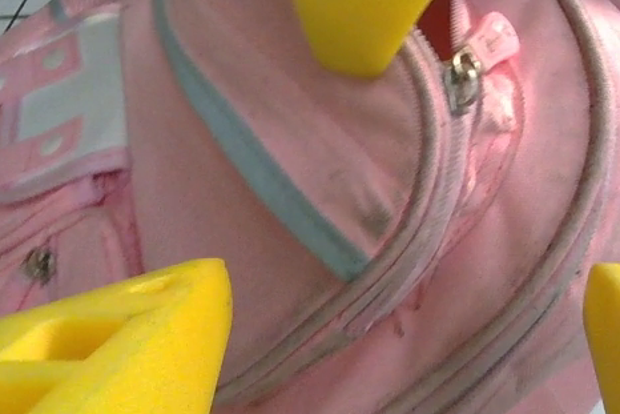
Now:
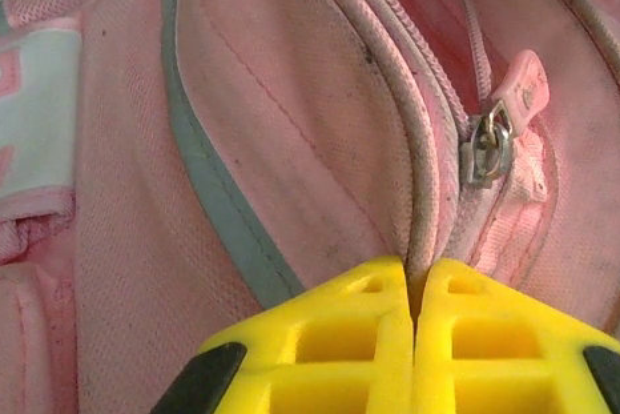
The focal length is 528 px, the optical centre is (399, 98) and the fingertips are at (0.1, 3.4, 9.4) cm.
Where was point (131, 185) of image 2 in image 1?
[171, 141]
